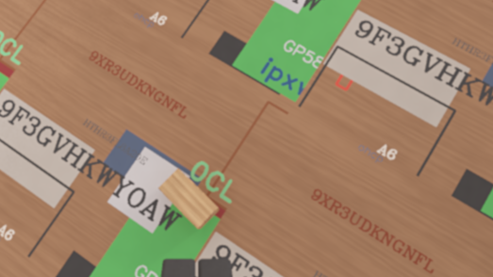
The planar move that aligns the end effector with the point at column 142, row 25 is 5.2 centimeters to the left and 4.4 centimeters up.
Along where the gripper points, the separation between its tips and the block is 18.8 centimeters.
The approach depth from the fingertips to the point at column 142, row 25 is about 31.0 centimeters.
